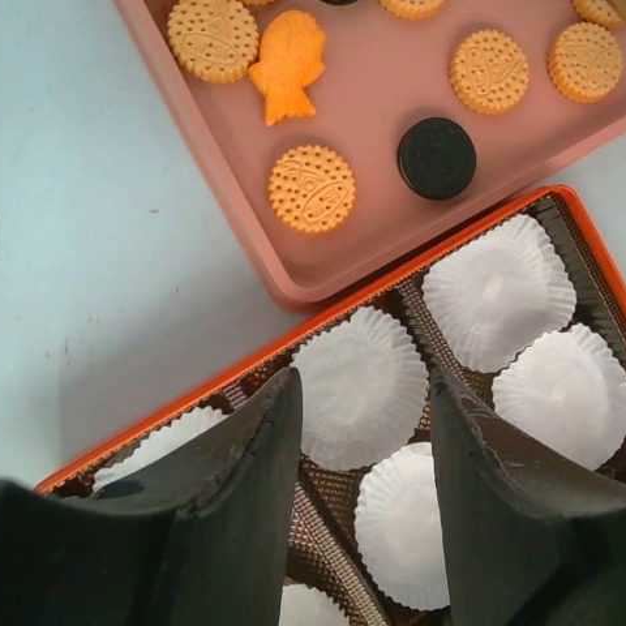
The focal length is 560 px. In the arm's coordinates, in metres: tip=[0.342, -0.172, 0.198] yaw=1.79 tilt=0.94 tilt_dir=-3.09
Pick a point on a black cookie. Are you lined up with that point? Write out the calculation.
Black cookie: pixel (434, 146)
Where the gripper would land if it went straight down: (302, 360)
Error right in the image ≈ 0.075 m
Error up in the image ≈ 0.120 m
Image right, in the arm's axes = (cos(yaw), sin(yaw)) = (cos(1.79), sin(1.79)) = (-0.217, 0.976)
Image up, in the arm's axes = (-sin(yaw), cos(yaw)) = (-0.976, -0.217)
Move = error right × image right + error up × image up = 0.075 × (-0.217, 0.976) + 0.120 × (-0.976, -0.217) = (-0.133, 0.047) m
New position = tip + move = (0.342, -0.172) + (-0.133, 0.047) = (0.209, -0.125) m
Distance to move = √((-0.133)² + 0.047²) = 0.141 m
Lined up (within 0.02 m)? 0.141 ≥ 0.02, so no
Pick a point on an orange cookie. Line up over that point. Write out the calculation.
Orange cookie: pixel (312, 183)
Where the gripper would land if it went straight down: (302, 360)
Error right in the image ≈ 0.005 m
Error up in the image ≈ 0.095 m
Image right, in the arm's axes = (cos(yaw), sin(yaw)) = (cos(1.79), sin(1.79)) = (-0.217, 0.976)
Image up, in the arm's axes = (-sin(yaw), cos(yaw)) = (-0.976, -0.217)
Move = error right × image right + error up × image up = 0.005 × (-0.217, 0.976) + 0.095 × (-0.976, -0.217) = (-0.094, -0.016) m
New position = tip + move = (0.342, -0.172) + (-0.094, -0.016) = (0.248, -0.188) m
Distance to move = √((-0.094)² + (-0.016)²) = 0.095 m
Lined up already (within 0.02 m)? 0.095 ≥ 0.02, so no
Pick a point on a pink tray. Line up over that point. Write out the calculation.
Pink tray: pixel (381, 88)
Where the gripper would land if it went straight down: (302, 360)
Error right in the image ≈ 0.046 m
Error up in the image ≈ 0.157 m
Image right, in the arm's axes = (cos(yaw), sin(yaw)) = (cos(1.79), sin(1.79)) = (-0.217, 0.976)
Image up, in the arm's axes = (-sin(yaw), cos(yaw)) = (-0.976, -0.217)
Move = error right × image right + error up × image up = 0.046 × (-0.217, 0.976) + 0.157 × (-0.976, -0.217) = (-0.163, 0.011) m
New position = tip + move = (0.342, -0.172) + (-0.163, 0.011) = (0.179, -0.161) m
Distance to move = √((-0.163)² + 0.011²) = 0.163 m
Lined up already (within 0.02 m)? 0.163 ≥ 0.02, so no
